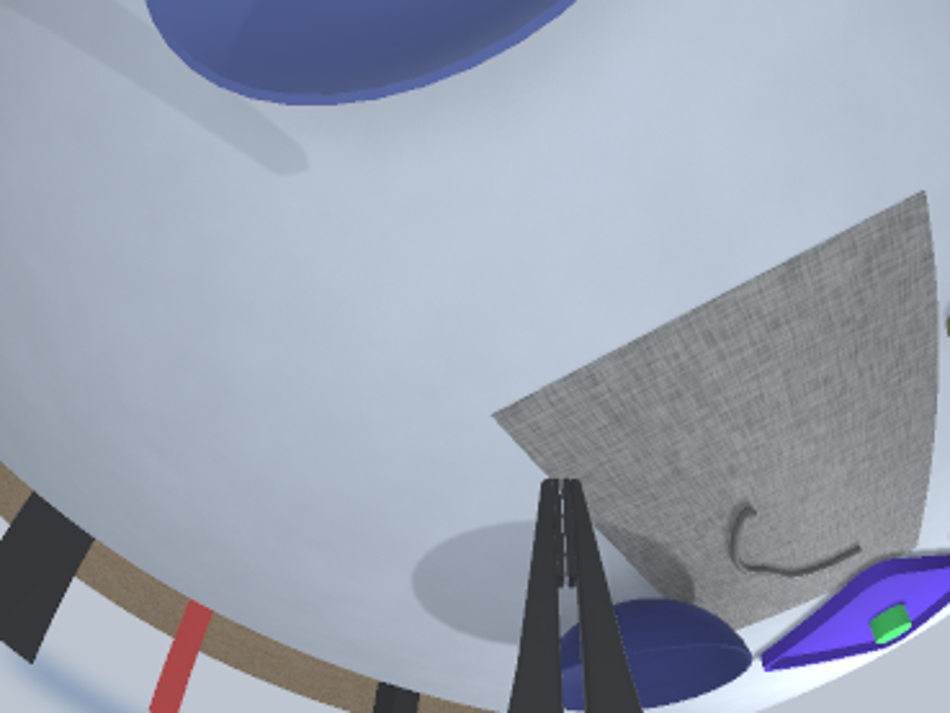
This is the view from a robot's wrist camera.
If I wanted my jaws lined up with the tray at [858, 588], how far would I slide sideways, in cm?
28.0 centimeters right, roughly.

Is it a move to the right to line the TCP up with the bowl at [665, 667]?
yes

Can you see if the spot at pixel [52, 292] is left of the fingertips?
yes

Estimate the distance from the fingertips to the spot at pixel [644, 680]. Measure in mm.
About 320 millimeters straight-line.

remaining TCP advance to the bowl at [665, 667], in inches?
1.2 inches in the pointing direction.

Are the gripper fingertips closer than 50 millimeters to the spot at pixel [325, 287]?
no

